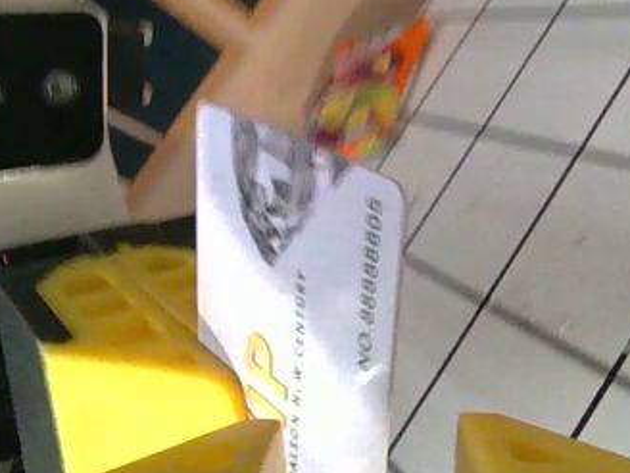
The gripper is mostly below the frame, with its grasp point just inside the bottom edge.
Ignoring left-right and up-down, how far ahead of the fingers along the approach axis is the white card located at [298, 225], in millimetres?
28mm from the fingertips.
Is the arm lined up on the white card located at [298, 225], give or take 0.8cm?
No.
